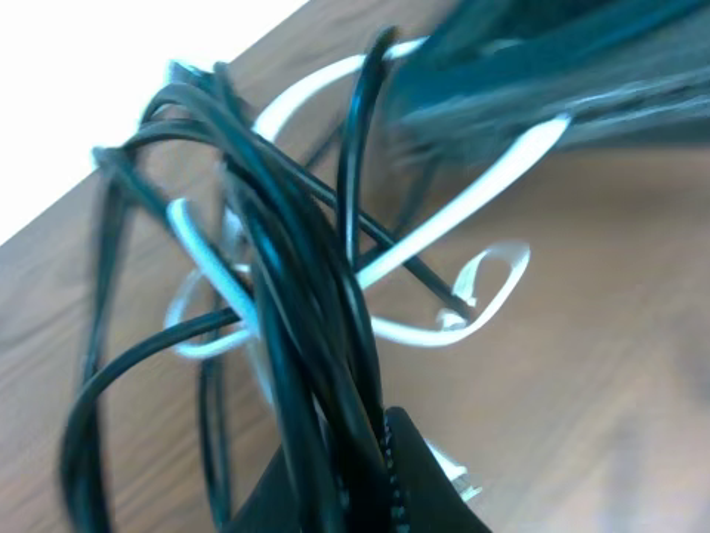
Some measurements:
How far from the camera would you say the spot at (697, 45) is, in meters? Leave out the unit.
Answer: 0.07
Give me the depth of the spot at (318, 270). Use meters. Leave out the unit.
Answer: 0.08
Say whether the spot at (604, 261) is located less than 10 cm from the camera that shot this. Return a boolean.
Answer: false
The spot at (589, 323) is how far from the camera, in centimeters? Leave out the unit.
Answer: 34
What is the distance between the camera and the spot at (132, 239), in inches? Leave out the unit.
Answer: 18
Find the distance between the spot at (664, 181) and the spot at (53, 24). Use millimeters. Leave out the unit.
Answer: 537
